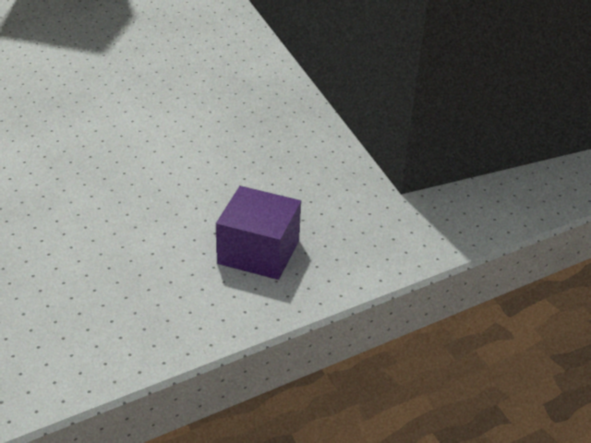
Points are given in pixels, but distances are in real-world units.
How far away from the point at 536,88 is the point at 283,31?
16.3 centimetres

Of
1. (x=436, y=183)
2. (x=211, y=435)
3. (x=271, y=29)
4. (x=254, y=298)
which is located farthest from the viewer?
(x=211, y=435)

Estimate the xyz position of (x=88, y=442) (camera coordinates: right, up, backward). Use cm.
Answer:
(-7.5, -8.0, -32.9)

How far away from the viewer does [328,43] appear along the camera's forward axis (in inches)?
18.16

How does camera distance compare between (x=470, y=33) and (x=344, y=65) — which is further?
(x=344, y=65)

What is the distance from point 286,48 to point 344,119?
7.9cm

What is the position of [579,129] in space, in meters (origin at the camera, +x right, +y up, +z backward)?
(0.137, 0.044, -0.442)

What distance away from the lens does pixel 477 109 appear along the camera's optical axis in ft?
1.333

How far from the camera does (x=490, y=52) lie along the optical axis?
388 millimetres

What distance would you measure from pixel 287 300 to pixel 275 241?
0.97 inches

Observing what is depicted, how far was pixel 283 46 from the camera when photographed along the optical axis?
0.522 m

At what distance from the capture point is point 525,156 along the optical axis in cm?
43.9

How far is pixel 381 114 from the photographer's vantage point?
16.58 inches

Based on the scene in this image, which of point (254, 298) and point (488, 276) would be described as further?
point (488, 276)

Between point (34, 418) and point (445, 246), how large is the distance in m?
0.183

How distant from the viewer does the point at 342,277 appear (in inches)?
14.88

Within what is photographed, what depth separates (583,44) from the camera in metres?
0.407
